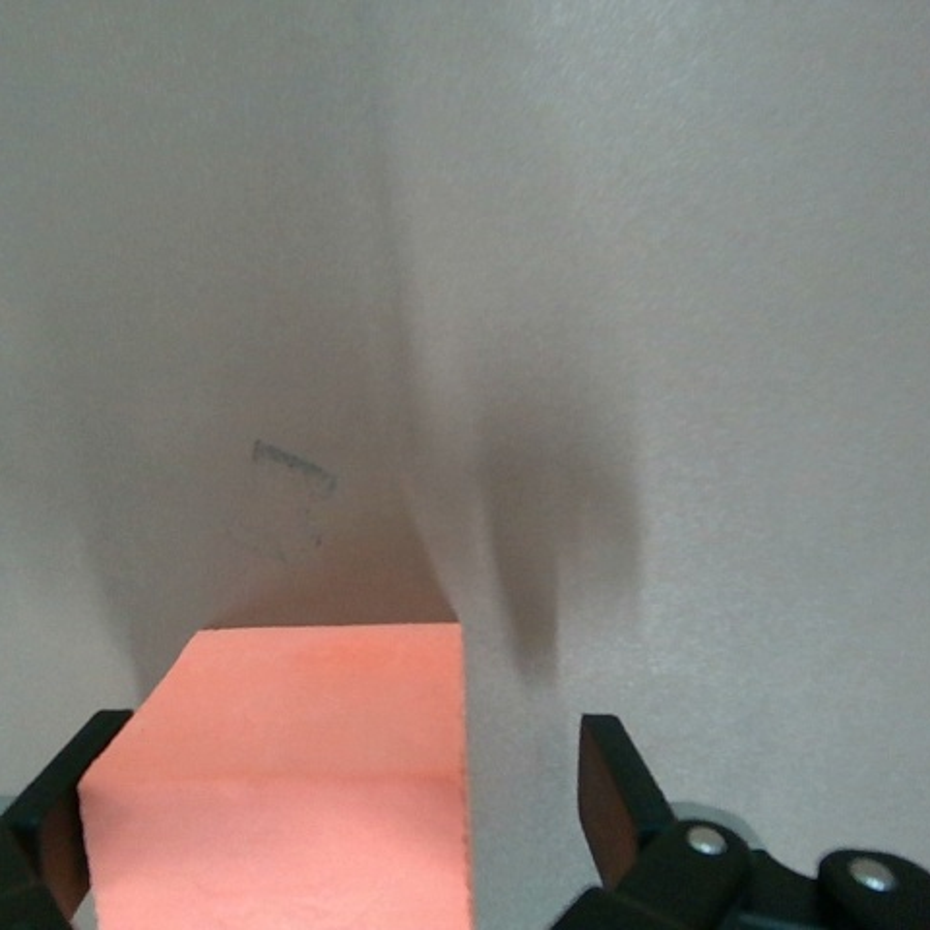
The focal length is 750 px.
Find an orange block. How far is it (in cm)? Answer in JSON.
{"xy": [279, 789], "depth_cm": 11.4}
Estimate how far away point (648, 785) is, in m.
0.122
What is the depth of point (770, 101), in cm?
14.6
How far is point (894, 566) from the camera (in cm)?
16.1
